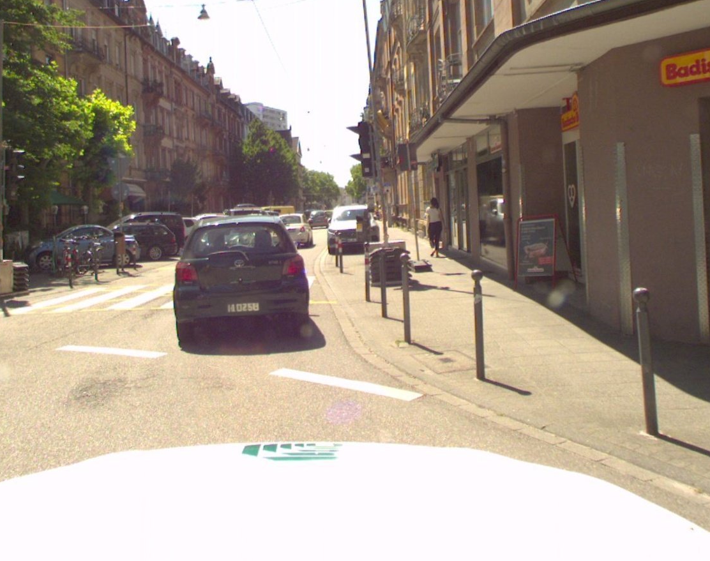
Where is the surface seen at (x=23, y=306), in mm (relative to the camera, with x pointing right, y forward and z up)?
(-6520, 11581, -526)

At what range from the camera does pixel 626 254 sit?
22.9 ft

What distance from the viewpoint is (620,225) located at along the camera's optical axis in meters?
6.97

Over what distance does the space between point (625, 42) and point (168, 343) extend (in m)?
5.84

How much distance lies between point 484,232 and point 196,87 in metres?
66.7

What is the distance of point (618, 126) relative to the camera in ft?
22.4

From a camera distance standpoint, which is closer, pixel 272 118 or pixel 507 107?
pixel 507 107

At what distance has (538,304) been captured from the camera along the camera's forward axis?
866 centimetres

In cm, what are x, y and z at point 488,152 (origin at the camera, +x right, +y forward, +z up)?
(237, 1152, 235)

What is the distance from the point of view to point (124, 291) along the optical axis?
43.2ft

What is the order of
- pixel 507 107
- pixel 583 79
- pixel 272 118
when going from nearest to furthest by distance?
pixel 583 79 < pixel 507 107 < pixel 272 118

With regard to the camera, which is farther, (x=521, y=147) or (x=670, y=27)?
(x=521, y=147)

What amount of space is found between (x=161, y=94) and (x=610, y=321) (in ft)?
186

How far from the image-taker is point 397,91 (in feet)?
95.1

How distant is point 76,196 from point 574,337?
3019 centimetres

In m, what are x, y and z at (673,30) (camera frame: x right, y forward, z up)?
(3.00, 6.07, 2.37)

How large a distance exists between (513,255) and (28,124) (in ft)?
57.8

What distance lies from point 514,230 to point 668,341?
4289 mm

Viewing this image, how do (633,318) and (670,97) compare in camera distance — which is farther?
(633,318)

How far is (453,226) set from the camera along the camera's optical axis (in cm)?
1574

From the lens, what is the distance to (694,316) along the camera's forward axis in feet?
22.9

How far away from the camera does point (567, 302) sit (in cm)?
803

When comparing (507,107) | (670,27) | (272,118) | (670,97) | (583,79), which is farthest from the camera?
(272,118)
